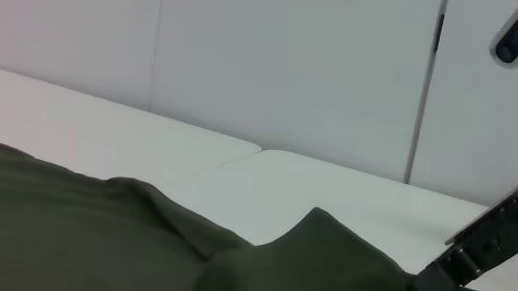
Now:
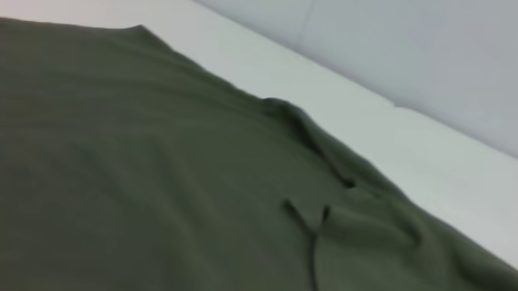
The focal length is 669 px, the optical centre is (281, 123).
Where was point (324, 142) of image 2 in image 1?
[178, 218]
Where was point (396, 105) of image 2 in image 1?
[263, 148]
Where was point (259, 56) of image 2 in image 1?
[104, 126]
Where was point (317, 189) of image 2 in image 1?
[174, 280]
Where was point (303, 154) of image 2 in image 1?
[156, 238]
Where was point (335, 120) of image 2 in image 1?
[195, 183]
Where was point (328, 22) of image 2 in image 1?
[176, 74]
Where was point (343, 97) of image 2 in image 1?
[203, 153]
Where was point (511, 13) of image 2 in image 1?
[357, 34]
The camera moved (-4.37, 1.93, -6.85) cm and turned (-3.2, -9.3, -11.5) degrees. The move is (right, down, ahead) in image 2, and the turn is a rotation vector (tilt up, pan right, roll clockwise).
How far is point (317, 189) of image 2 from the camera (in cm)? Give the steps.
Match in image 1: (174, 280)
Lens distortion: small
With the camera's turn undone = (174, 280) rotated by (3.2, 9.3, 11.5) degrees = (259, 226)
Parallax in x = 259 - 317 = -58 px
Pixels from centre = 259 - 281 = -22 px
Depth = (focal length · move right - pixels from centre · move ahead) / parallax = (669 · (-4.37) - (-22) · (-6.85)) / (-58) = (-2923.53 - 150.7) / (-58) = -3074.23 / (-58) = 53.0 cm
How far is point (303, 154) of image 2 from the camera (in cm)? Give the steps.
Match in image 1: (156, 238)
Lens distortion: small
With the camera's turn undone = (156, 238) rotated by (3.2, 9.3, 11.5) degrees = (250, 182)
Parallax in x = 250 - 303 = -53 px
Pixels from centre = 250 - 281 = -31 px
Depth = (focal length · move right - pixels from centre · move ahead) / parallax = (669 · (-4.37) - (-31) · (-6.85)) / (-53) = (-2923.53 - 212.35) / (-53) = -3135.88 / (-53) = 59.2 cm
